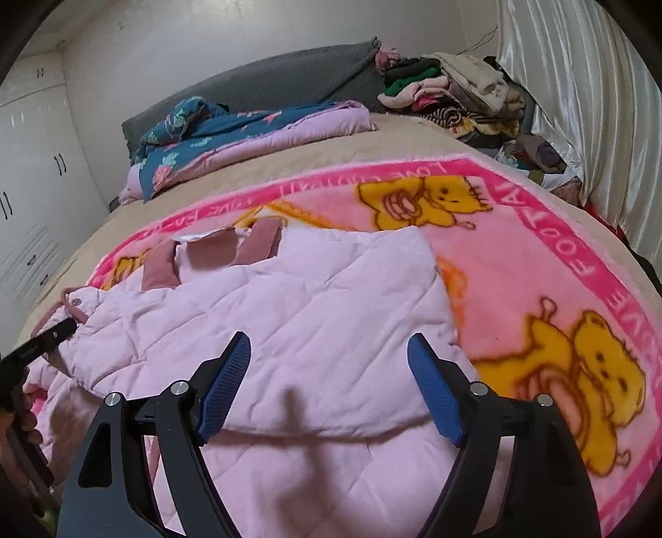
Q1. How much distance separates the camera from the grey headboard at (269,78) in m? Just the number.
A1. 1.405

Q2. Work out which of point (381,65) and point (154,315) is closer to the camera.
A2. point (154,315)

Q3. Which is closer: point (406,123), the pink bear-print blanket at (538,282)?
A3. pink bear-print blanket at (538,282)

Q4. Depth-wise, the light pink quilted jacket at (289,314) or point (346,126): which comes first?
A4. light pink quilted jacket at (289,314)

